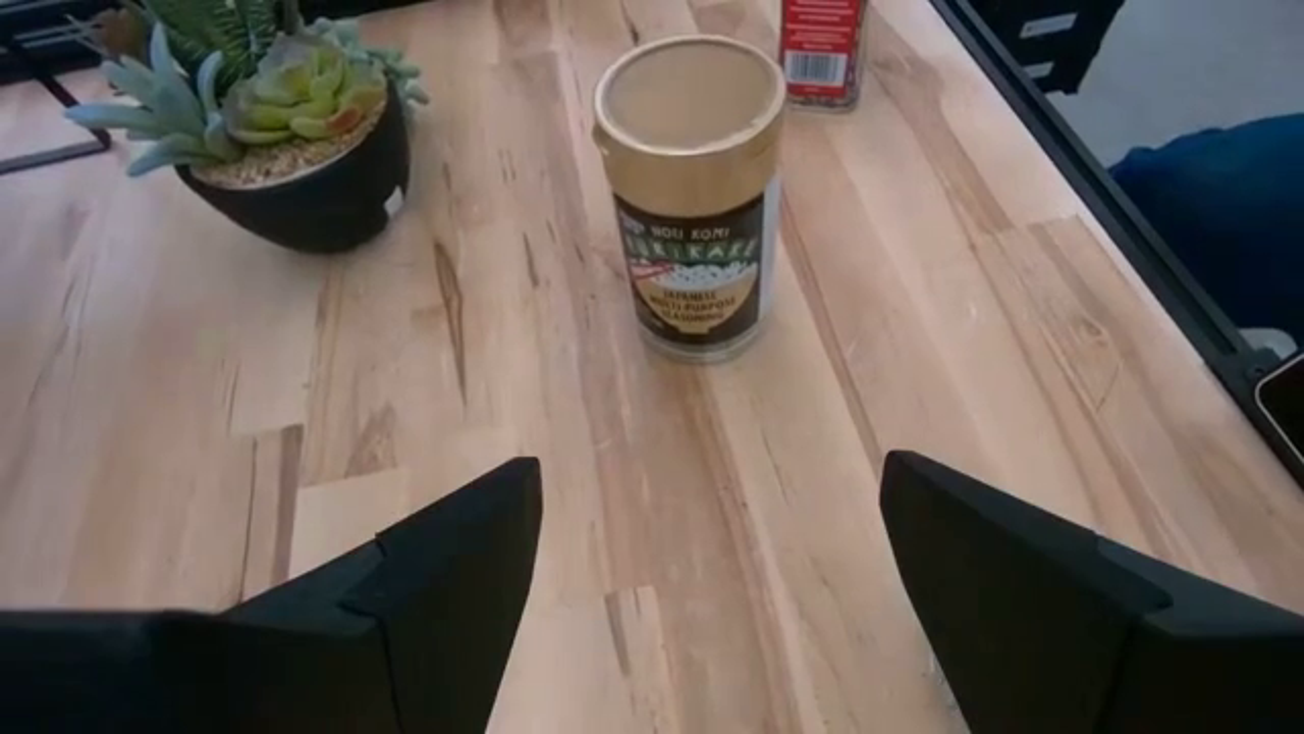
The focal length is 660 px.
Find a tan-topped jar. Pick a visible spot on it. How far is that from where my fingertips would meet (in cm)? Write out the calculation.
Where the fingertips would meet: pixel (718, 489), depth ≈ 11.0 cm
Tan-topped jar: pixel (689, 90), depth ≈ 21.3 cm
Forward = object depth − fingertip depth = 21.3 − 11.0 = 10.3 cm
Right of the fingertips ≈ 0.0 cm
Down from the fingertips ≈ -11.1 cm
Straight-line distance = √(forward² + right² + down²) = √(10.3² + 0.0² + (-11.1)²) = 15.1 cm
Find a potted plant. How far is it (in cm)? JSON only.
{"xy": [269, 113], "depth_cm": 26.9}
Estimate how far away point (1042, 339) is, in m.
0.27
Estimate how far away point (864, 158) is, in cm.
33.6
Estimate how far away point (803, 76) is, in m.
0.34
